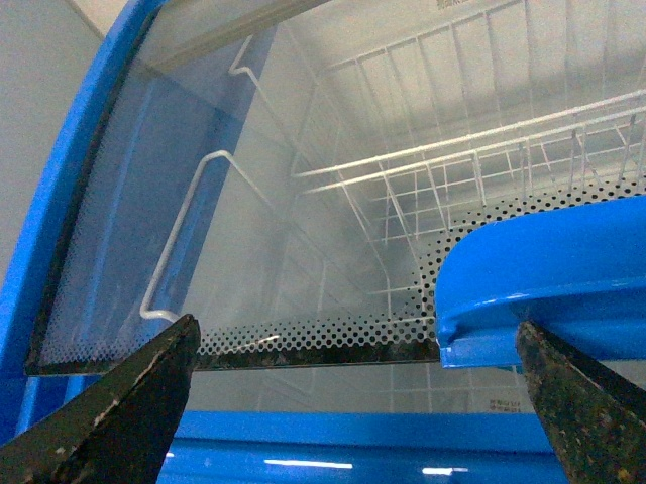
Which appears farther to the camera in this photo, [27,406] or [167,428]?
[27,406]

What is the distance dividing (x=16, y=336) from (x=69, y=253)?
53 millimetres

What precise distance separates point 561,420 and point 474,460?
0.199 ft

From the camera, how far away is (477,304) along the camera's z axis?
0.096m

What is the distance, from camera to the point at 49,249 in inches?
9.36

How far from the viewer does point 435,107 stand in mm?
514

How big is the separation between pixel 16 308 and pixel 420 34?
1.570ft

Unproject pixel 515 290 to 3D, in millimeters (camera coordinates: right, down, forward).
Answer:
(44, 10, 91)

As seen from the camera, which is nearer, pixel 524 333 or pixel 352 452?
pixel 524 333

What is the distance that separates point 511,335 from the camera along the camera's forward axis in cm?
10.4

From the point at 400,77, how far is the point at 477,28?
0.333 feet

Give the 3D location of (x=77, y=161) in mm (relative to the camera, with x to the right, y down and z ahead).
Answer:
(-163, -57, 265)

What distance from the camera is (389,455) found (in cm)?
14.9

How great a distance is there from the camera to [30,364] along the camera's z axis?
21.1 centimetres

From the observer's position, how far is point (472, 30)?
1.502 feet

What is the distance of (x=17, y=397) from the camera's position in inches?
8.07

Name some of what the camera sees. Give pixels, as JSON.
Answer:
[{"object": "white wire basket", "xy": [454, 171]}]

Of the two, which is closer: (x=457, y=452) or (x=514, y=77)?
(x=457, y=452)
